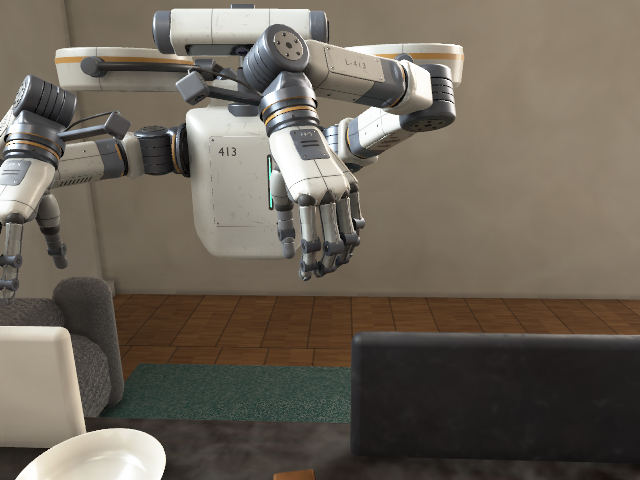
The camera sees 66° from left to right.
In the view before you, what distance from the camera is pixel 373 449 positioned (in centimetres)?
70.9

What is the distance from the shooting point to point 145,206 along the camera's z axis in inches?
122.22

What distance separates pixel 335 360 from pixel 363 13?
188.4cm

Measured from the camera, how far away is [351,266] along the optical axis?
3151 millimetres

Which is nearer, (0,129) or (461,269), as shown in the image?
(0,129)

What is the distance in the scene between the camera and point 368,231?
3.081 meters

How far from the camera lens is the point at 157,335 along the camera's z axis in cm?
270.2

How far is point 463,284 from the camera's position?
3149mm

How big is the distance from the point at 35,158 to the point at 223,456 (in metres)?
0.474

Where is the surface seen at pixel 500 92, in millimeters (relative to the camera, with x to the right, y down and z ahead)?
(1032, -843, 2815)

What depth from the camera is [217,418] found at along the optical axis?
6.463 feet

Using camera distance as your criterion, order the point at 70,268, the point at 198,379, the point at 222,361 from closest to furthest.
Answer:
the point at 198,379, the point at 222,361, the point at 70,268

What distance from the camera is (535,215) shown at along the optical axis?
9.852ft

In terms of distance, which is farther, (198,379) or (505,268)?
(505,268)

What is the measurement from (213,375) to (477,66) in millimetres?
2178

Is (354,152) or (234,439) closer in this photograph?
(234,439)

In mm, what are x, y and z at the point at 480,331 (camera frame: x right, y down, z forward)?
(885, 505, 2717)

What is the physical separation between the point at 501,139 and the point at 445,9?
0.795 meters

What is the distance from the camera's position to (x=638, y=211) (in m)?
2.967

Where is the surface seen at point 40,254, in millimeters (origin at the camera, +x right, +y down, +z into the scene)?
(-1467, 76, 2585)

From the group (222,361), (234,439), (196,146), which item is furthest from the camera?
(222,361)

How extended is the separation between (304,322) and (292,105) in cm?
241.0

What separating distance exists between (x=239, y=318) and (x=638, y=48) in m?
2.706
